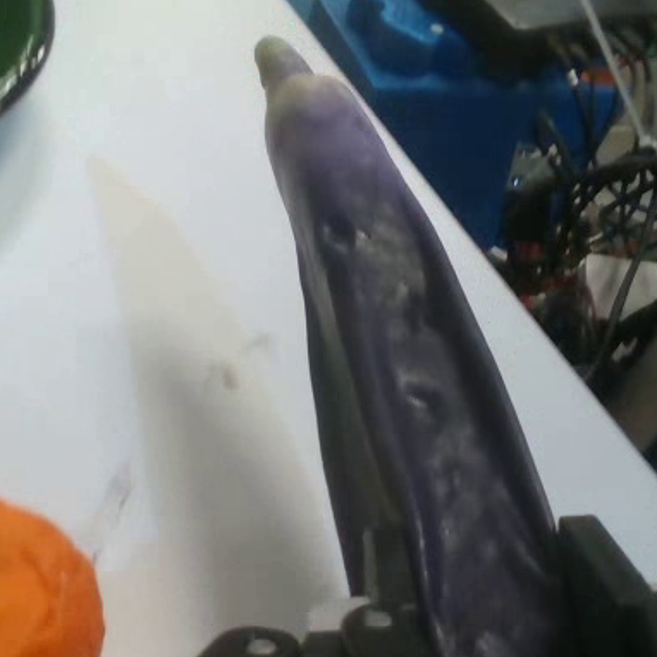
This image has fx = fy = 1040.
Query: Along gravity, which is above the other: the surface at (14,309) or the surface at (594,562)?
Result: surface at (594,562)
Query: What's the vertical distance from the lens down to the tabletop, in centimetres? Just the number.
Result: 23.2
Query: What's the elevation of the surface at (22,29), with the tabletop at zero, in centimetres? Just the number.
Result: 2.9
